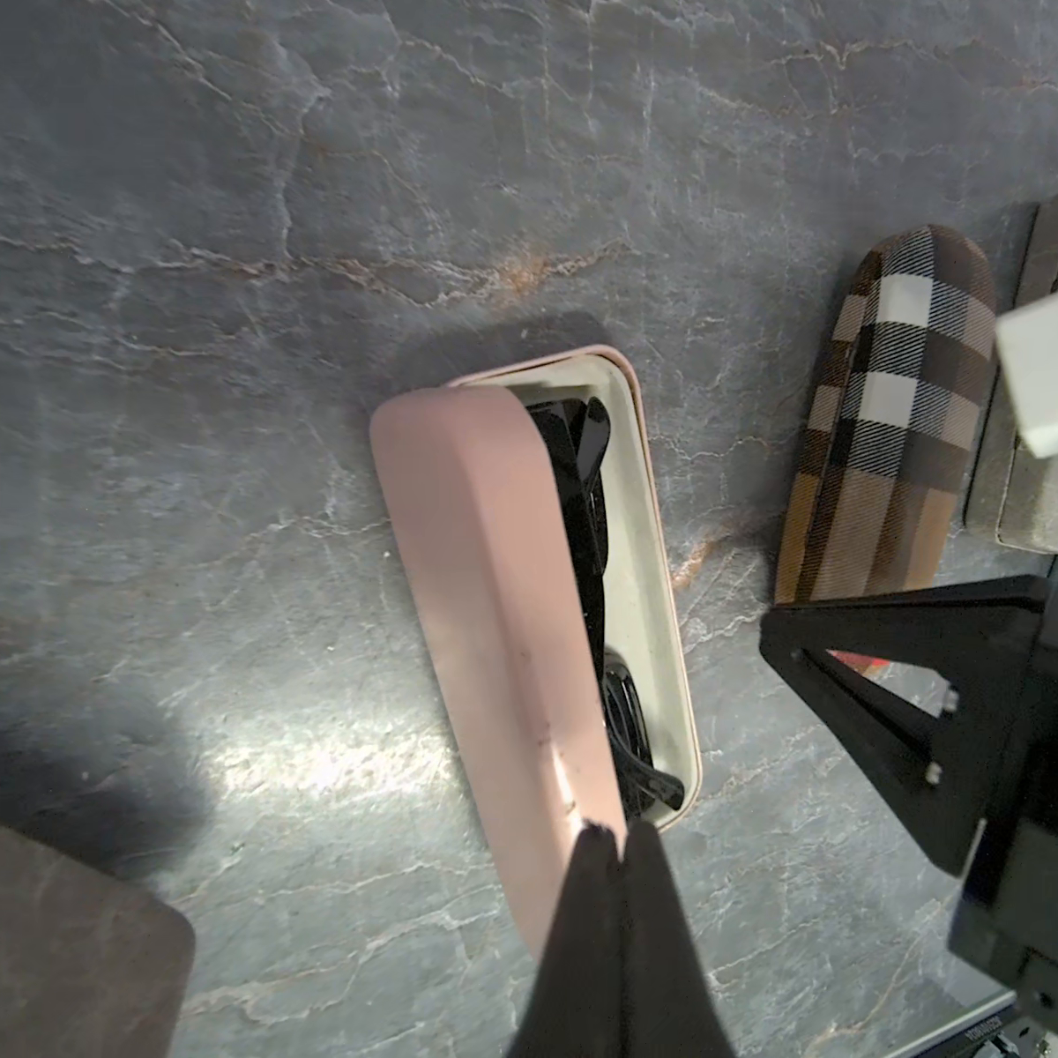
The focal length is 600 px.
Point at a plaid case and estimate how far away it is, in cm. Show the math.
Pixel: (907, 358)
Endpoints: (811, 404), (975, 440)
Size in the image = sqrt((975 - 811)**2 + (440 - 404)**2) = 168 px
True size ~ 6.3 cm
Distance from the camera = focal length * true size / size in the image = 600 * 6.3 / 168 = 22.5 cm
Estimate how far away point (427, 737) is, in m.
0.186
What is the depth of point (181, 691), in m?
0.153
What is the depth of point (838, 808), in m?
0.297
